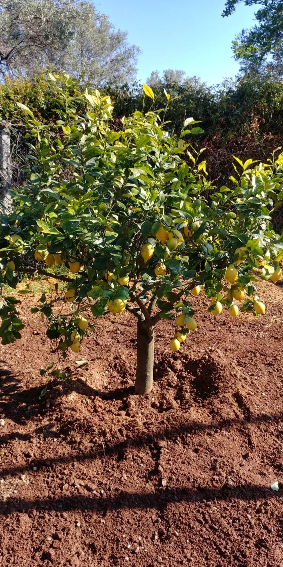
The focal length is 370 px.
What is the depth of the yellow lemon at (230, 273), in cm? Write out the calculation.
Edges: (231, 264), (231, 283)
True size ≈ 7.2 cm
Apparent size = 283 - 264 = 19 px
Depth = focal length × true size / apparent size = 370 × 7.2 / 19 = 140.2 cm
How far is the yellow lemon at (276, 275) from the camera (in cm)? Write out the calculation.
Edges: (280, 267), (271, 281)
True size ≈ 7.2 cm
Apparent size = √((280 - 271)² + (281 - 267)²) = 17 px
Depth = focal length × true size / apparent size = 370 × 7.2 / 17 = 156.7 cm
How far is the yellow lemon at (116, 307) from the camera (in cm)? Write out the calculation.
Edges: (107, 306), (125, 306)
True size ≈ 6.2 cm
Apparent size = 125 - 107 = 18 px
Depth = focal length × true size / apparent size = 370 × 6.2 / 18 = 127.4 cm
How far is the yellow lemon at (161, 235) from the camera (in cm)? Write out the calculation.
Edges: (166, 230), (158, 240)
True size ≈ 5.0 cm
Apparent size = √((166 - 158)² + (240 - 230)²) = 13 px
Depth = focal length × true size / apparent size = 370 × 5.0 / 13 = 142.3 cm
